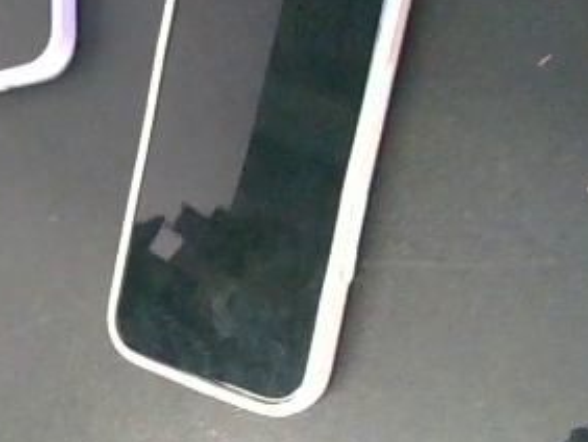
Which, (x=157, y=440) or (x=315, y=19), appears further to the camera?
(x=157, y=440)

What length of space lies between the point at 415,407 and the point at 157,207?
0.097 metres

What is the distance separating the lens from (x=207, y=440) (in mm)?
257

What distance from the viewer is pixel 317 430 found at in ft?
0.793

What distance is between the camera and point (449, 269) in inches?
9.01

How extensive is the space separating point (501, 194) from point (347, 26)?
2.40 inches

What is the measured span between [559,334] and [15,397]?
186 millimetres

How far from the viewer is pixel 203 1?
0.832ft

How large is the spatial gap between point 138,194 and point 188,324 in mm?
45

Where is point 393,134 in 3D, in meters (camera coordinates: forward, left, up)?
(0.238, -0.027, 0.024)

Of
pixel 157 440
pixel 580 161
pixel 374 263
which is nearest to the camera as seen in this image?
pixel 580 161

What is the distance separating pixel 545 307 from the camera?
219 mm

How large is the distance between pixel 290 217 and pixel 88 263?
8.5 cm

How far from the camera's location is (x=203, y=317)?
249 mm

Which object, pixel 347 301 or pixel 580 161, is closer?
pixel 580 161

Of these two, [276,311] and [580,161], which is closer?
[580,161]

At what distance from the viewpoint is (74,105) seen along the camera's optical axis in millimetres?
287

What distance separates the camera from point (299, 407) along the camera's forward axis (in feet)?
0.773

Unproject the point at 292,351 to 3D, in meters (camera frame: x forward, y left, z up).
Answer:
(0.235, 0.001, -0.037)

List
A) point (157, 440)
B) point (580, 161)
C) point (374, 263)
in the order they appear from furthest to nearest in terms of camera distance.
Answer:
point (157, 440)
point (374, 263)
point (580, 161)

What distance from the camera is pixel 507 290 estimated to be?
22.3cm

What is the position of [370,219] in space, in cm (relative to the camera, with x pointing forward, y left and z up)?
(23.9, -2.1, 0.0)

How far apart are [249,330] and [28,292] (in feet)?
0.321
